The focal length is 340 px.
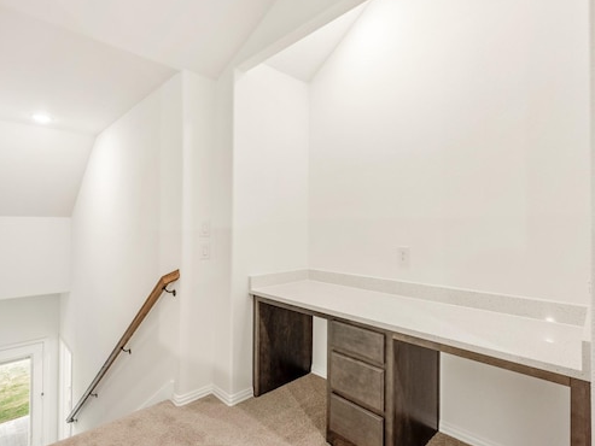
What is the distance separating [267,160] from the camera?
248 cm

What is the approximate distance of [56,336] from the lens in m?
5.39

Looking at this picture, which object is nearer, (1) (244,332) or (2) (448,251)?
(2) (448,251)

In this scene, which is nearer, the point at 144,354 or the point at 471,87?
the point at 471,87

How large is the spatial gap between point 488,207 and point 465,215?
123mm

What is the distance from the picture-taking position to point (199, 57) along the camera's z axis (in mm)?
2263

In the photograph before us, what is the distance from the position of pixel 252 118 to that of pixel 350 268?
1285 millimetres

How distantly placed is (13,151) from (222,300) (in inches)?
113

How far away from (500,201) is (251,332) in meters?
1.75

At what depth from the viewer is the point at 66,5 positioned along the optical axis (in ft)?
5.70

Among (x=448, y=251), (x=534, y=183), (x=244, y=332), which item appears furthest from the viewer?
(x=244, y=332)

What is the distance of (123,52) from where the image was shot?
6.94 feet

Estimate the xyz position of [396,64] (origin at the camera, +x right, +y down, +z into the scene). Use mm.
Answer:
(644, -1041, 2234)

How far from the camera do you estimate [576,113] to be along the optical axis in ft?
5.12

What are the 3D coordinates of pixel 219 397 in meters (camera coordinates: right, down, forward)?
(-0.56, 1.23, 2.36)

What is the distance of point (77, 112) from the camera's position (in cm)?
293

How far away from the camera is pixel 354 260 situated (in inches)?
96.9

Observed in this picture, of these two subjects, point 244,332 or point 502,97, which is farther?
point 244,332

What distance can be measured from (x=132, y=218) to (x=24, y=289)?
265 centimetres

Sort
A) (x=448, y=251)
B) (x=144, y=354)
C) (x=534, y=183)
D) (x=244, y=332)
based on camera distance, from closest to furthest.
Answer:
(x=534, y=183) → (x=448, y=251) → (x=244, y=332) → (x=144, y=354)

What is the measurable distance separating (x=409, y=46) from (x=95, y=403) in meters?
4.61

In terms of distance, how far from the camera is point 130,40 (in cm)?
203

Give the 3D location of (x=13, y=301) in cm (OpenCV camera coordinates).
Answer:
(-437, 122, 504)
